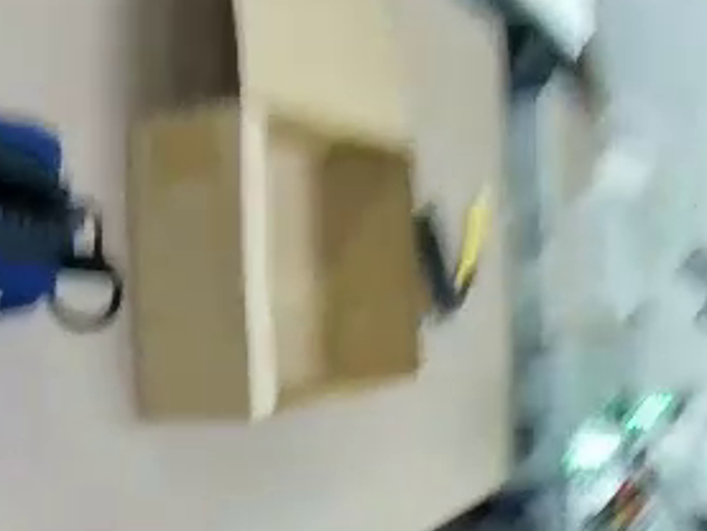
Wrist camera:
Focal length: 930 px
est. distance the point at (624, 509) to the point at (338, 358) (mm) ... 1702
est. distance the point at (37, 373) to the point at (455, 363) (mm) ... 619
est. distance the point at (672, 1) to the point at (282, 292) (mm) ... 3112
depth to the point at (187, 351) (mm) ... 542
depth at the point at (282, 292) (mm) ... 717
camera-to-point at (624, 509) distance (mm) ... 2230
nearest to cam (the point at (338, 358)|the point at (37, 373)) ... point at (37, 373)
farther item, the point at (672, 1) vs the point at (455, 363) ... point at (672, 1)
